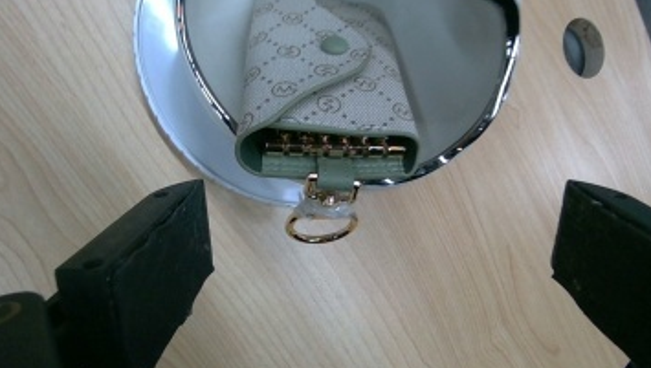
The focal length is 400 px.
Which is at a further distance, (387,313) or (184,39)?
(387,313)

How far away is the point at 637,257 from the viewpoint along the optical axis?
0.220 feet

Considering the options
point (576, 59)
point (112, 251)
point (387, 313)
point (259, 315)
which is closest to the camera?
point (112, 251)

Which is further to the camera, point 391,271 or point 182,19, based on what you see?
point 391,271

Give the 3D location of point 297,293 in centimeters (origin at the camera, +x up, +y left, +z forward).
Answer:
(-6.2, 1.5, 22.9)

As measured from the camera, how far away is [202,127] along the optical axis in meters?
0.198

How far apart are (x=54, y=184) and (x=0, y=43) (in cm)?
6.6

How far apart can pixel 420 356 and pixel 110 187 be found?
20.6cm

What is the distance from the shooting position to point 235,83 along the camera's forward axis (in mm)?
163

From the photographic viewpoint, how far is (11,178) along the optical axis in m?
0.185

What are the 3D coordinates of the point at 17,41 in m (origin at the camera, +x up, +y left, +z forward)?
(0.065, 0.139, 0.185)

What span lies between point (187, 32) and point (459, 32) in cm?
10.5

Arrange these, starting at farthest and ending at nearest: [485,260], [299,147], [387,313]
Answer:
[485,260], [387,313], [299,147]

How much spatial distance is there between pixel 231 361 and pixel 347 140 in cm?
14.5

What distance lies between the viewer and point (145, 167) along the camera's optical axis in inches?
7.98

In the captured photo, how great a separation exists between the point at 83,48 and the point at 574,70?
1.106 ft

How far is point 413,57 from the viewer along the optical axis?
17.4 cm

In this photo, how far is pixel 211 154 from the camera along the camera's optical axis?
20.0 cm

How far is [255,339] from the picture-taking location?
0.220 meters

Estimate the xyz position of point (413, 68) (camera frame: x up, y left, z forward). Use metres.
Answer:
(0.052, -0.039, 0.174)

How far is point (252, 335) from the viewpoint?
0.220 meters

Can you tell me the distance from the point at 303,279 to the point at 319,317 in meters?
0.025

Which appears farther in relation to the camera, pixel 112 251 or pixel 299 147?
pixel 299 147
